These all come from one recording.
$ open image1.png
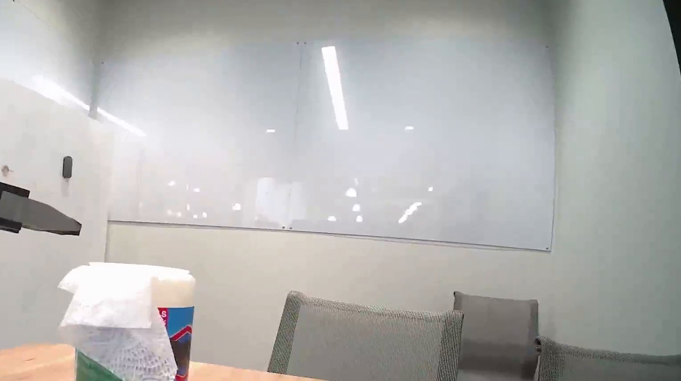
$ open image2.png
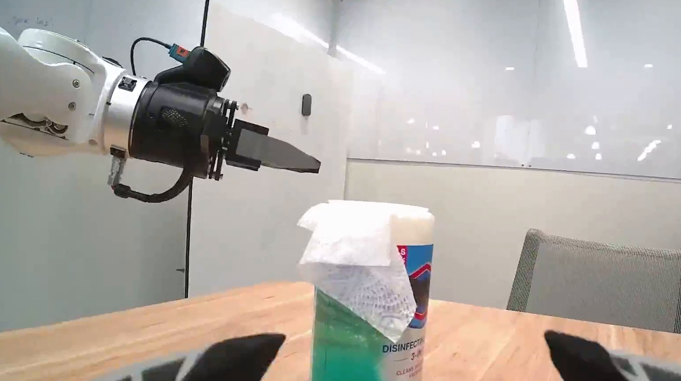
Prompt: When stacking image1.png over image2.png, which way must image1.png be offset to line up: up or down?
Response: up

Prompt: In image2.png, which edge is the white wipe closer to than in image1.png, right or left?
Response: right

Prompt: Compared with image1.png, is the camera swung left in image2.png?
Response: yes

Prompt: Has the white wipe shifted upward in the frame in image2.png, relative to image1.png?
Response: yes

